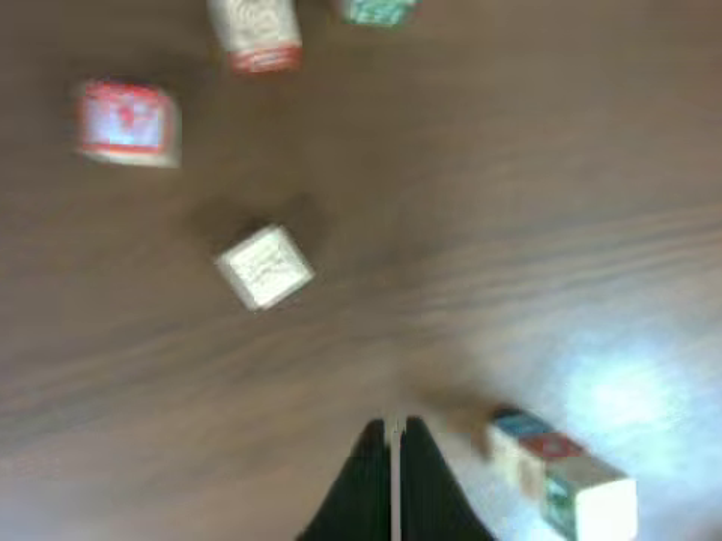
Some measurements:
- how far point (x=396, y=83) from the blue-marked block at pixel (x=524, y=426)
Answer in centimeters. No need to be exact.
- Around 22 cm
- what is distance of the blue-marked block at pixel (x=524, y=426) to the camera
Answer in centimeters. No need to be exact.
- Around 29 cm
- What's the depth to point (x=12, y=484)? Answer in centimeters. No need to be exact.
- Around 25 cm
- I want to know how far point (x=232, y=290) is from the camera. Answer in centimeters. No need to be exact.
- Around 27 cm
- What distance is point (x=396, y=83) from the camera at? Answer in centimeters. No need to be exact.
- Around 28 cm
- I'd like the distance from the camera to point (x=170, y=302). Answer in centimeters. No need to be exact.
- Around 26 cm
